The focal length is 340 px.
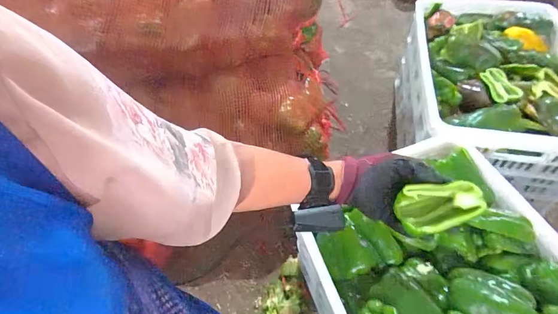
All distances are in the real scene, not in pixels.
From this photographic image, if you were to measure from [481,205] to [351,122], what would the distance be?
1.999 ft

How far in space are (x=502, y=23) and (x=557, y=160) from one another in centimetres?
38.3

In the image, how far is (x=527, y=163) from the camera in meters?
0.66

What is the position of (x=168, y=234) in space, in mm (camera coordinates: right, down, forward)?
(-88, 61, 267)

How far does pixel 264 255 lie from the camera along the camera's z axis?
770 mm

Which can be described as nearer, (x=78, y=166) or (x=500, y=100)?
(x=78, y=166)

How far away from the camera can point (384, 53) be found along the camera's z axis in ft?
3.79

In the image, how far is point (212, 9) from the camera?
25.18 inches

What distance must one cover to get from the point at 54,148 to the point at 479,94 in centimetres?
78.5

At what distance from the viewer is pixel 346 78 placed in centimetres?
106.5

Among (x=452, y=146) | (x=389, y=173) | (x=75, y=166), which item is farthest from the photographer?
(x=452, y=146)

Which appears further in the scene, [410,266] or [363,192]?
[410,266]

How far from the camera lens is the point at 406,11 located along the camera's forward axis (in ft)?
4.03

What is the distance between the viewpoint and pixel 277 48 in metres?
0.69

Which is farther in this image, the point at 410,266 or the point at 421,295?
the point at 410,266

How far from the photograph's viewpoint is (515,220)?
20.04 inches

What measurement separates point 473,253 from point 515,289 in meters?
0.07

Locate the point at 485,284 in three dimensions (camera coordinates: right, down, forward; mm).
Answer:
(281, 173, 459)

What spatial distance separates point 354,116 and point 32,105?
94.3 centimetres

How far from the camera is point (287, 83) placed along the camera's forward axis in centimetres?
70.9

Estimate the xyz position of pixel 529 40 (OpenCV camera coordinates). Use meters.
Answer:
(0.595, -0.277, 0.799)

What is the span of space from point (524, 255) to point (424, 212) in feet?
0.64

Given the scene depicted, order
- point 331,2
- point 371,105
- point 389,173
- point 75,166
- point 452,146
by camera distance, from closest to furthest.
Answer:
1. point 75,166
2. point 389,173
3. point 452,146
4. point 371,105
5. point 331,2
